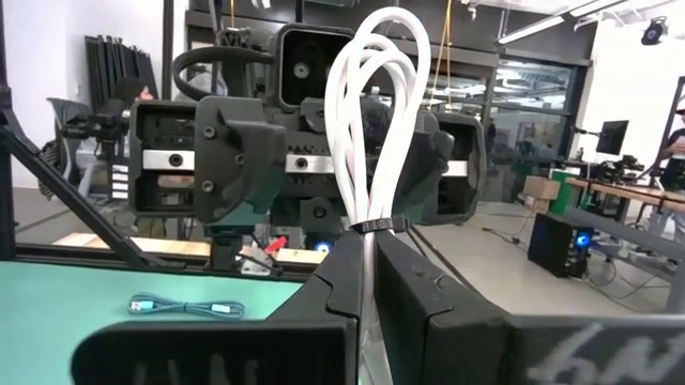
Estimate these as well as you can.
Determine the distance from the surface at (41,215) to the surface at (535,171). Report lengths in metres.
roughly 5.7 m
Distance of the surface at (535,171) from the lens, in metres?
I'd estimate 4.9 m.
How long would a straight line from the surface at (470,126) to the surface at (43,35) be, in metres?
My estimate is 4.8 m.
